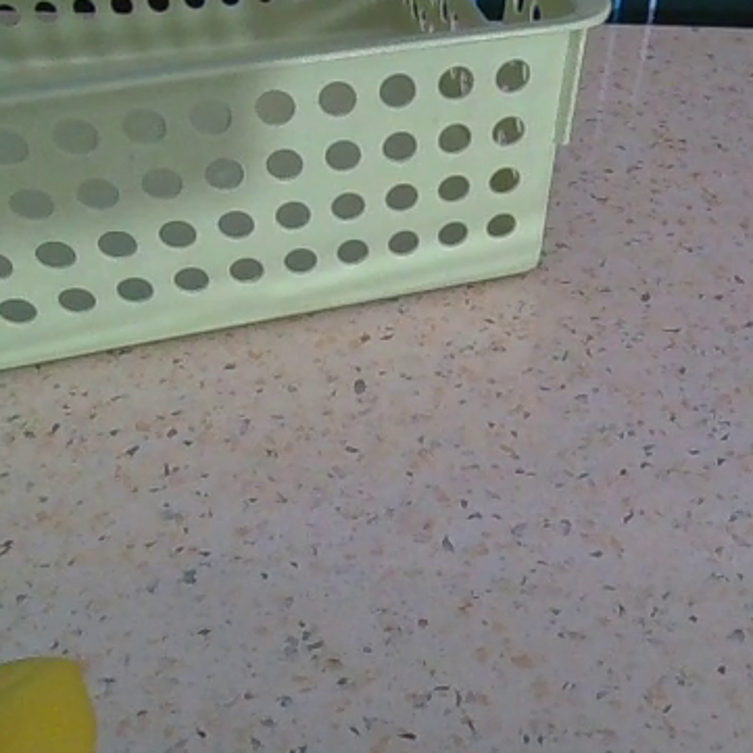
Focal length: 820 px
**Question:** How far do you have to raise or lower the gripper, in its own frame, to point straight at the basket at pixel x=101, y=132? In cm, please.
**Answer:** up 4.7

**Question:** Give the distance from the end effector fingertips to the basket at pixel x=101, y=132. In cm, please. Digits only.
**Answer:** 15.6

